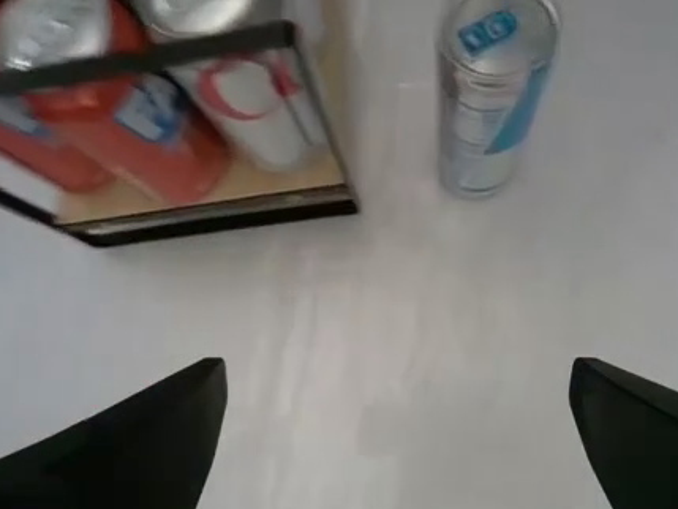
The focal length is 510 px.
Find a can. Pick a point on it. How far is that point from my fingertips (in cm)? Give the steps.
Where the fingertips would meet: pixel (393, 379), depth ≈ 11.0 cm
Can: pixel (497, 32), depth ≈ 21.4 cm
Forward = object depth - fingertip depth = 21.4 - 11.0 = 10.4 cm
Right of the fingertips ≈ 5.4 cm
Down from the fingertips ≈ -12.8 cm
Straight-line distance = √(forward² + right² + down²) = √(10.4² + 5.4² + (-12.8)²) = 17.4 cm
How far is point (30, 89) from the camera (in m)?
0.185
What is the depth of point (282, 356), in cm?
33.9
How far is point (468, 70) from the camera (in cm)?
21.8
